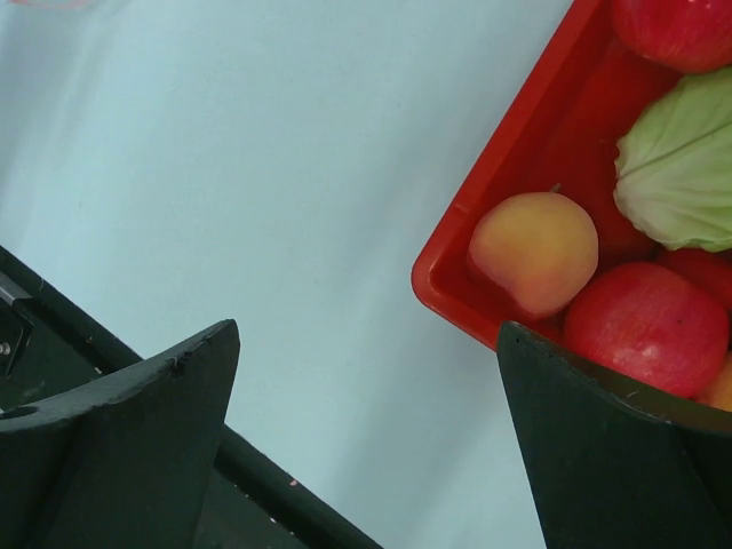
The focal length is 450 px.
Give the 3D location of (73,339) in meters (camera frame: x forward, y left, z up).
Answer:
(0.477, 0.317, -0.070)

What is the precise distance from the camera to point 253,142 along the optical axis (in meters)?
0.395

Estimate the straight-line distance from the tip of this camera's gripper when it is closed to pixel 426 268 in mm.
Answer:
121

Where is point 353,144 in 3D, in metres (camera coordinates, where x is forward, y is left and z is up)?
(0.362, 0.010, 0.106)

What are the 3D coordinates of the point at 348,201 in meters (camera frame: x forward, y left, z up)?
(0.363, 0.015, 0.059)

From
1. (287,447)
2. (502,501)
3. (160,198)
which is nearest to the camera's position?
(502,501)

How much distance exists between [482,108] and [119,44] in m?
0.378

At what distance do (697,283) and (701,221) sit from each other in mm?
43

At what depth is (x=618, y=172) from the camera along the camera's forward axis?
0.254m

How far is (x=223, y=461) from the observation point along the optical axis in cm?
41.5

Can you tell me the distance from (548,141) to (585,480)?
0.875 ft

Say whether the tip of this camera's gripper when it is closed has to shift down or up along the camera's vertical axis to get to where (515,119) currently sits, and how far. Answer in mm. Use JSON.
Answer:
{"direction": "up", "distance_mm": 104}

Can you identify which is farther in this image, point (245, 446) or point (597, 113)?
point (245, 446)

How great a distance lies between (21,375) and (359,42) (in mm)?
507

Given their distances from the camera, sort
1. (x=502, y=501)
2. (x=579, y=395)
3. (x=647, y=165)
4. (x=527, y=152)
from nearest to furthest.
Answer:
(x=579, y=395) → (x=647, y=165) → (x=527, y=152) → (x=502, y=501)

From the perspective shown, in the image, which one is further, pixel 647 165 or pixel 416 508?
pixel 416 508

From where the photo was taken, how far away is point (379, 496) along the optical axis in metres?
0.357

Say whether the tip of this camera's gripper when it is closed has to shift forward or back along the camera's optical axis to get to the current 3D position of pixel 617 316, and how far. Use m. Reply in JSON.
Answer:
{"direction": "forward", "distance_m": 0.087}

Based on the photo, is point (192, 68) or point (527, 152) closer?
point (527, 152)

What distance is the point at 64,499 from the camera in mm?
65

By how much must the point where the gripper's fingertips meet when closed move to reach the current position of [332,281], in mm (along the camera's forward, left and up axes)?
(219, 27, 11)

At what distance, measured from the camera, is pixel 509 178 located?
27.7 cm

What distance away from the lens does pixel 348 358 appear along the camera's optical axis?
36.4 cm

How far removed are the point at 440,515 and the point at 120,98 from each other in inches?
19.35

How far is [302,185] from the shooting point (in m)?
0.378

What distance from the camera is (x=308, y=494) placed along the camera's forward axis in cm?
38.2

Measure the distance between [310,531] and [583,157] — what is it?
0.371 meters
